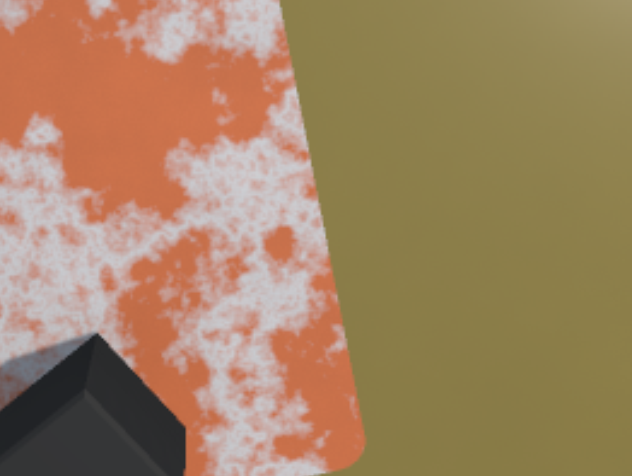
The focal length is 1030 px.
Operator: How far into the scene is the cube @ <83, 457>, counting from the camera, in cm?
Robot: Roughly 29.6 centimetres
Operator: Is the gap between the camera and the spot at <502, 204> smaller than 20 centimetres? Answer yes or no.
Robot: No
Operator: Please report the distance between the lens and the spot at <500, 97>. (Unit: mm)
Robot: Roughly 325 millimetres
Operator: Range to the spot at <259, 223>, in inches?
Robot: Roughly 12.9 inches
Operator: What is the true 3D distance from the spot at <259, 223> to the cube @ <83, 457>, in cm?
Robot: Roughly 8.9 centimetres
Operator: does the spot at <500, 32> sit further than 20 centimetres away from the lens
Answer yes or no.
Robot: Yes
